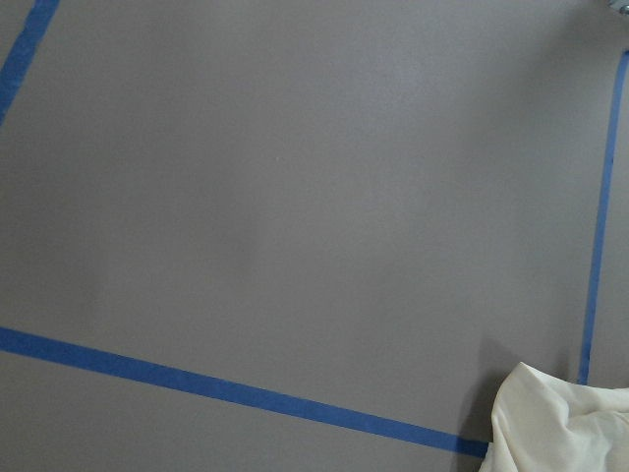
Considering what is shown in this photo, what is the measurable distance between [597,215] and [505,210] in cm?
9.2

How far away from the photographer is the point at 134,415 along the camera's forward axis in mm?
220

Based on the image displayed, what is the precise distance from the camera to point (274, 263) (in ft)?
0.837

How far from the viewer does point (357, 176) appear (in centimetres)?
28.1

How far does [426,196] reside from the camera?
298 millimetres

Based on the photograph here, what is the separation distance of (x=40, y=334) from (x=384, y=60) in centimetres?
25.1

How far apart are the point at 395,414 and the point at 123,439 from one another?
0.490 ft

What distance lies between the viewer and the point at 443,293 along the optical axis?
29.4 centimetres

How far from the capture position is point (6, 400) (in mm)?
201

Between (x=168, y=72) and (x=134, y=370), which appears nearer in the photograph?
(x=134, y=370)

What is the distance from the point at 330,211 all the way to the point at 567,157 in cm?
20.6

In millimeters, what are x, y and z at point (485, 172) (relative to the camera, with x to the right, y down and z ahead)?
(118, -46, 319)

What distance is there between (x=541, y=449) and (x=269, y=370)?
0.609 ft

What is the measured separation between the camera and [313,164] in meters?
0.271

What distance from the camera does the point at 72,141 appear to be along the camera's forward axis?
0.737 feet

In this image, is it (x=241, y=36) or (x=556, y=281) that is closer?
(x=241, y=36)

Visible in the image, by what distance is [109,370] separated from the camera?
218mm

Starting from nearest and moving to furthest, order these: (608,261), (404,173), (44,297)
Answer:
1. (44,297)
2. (404,173)
3. (608,261)

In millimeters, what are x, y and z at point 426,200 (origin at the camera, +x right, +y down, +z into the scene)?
(72, -25, 298)

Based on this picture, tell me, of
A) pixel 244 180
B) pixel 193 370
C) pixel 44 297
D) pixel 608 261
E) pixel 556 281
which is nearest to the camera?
pixel 44 297

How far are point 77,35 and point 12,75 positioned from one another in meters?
0.037

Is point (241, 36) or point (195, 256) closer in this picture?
point (195, 256)

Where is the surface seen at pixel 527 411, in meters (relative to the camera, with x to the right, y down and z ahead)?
(0.136, 0.111, 0.293)
